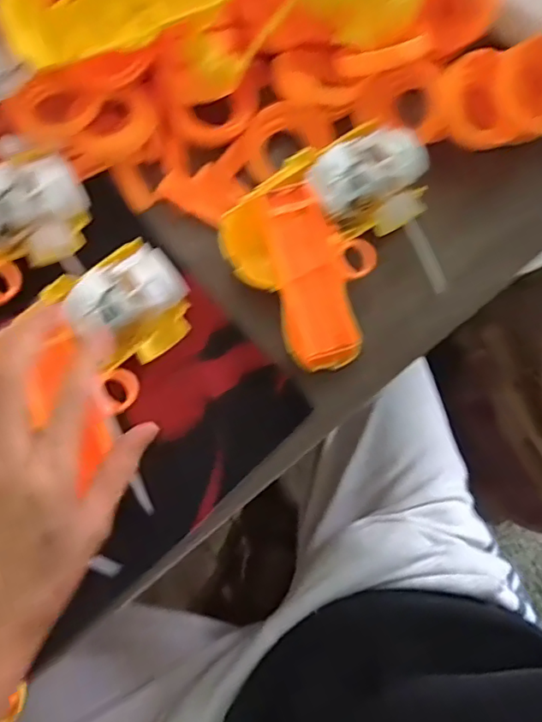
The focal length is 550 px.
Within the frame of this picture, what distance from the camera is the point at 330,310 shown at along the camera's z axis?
0.350 meters

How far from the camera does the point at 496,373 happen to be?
607mm

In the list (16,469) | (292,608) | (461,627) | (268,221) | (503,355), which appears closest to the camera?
(16,469)

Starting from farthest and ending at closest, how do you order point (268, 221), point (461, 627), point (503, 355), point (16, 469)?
point (503, 355) > point (461, 627) > point (268, 221) > point (16, 469)

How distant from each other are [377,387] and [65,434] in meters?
0.201

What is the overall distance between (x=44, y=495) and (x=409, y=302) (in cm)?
24.7

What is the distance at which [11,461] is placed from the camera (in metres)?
0.246

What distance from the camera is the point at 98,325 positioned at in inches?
12.88

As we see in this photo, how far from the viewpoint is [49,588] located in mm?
254

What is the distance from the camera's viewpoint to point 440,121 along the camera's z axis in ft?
1.152

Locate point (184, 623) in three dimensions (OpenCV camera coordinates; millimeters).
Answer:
(-77, 232, 500)

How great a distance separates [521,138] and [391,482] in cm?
29.2

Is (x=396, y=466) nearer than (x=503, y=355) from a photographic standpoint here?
Yes

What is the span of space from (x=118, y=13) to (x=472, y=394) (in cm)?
51.8

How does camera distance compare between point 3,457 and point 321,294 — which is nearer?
point 3,457

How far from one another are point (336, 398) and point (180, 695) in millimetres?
272

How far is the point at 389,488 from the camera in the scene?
49.2 centimetres

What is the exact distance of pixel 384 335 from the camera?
0.366 meters

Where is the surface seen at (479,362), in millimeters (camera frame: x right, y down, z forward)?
(231, 0, 619)

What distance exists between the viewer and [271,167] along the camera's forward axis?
0.378m

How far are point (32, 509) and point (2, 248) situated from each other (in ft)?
0.596

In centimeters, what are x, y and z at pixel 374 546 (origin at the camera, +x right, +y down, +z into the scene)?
(8.2, 14.6, 44.7)

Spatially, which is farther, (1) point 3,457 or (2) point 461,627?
(2) point 461,627
